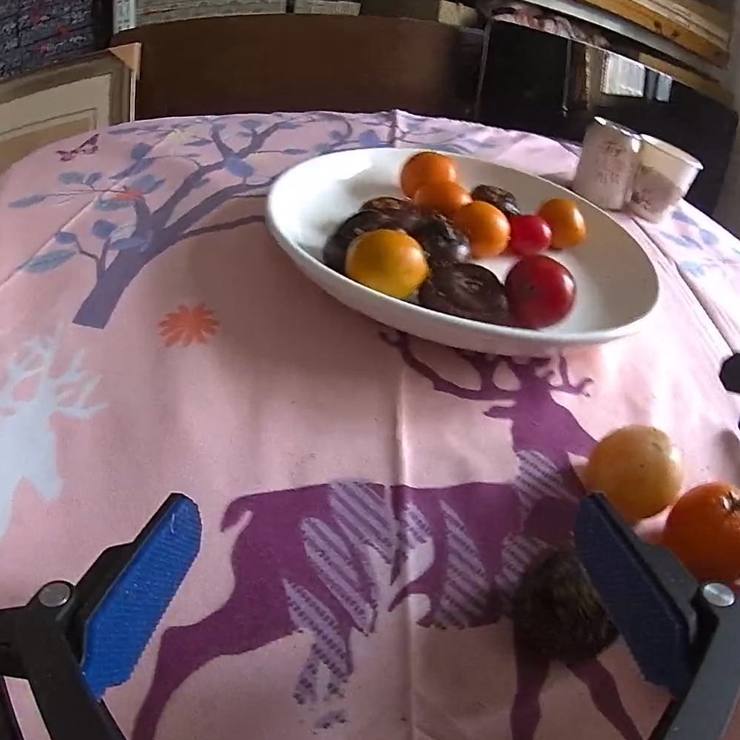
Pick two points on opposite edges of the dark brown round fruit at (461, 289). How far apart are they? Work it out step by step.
Actual size ≈ 4.1 cm
Endpoints: (425, 281), (506, 299)
Size in pixels = √((506 − 425)² + (299 − 281)²) = 83 px
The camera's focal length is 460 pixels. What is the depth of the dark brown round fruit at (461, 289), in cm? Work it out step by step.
Distance from the camera = focal length × actual size ÷ size in pixels = 460 × 4.1 ÷ 83 = 22.7 cm
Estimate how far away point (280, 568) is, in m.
0.14
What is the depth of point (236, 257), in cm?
26.4
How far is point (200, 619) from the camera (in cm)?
12.2
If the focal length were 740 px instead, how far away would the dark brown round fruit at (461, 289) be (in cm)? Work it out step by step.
Distance from the camera = focal length × actual size ÷ size in pixels = 740 × 4.1 ÷ 83 = 36.6 cm
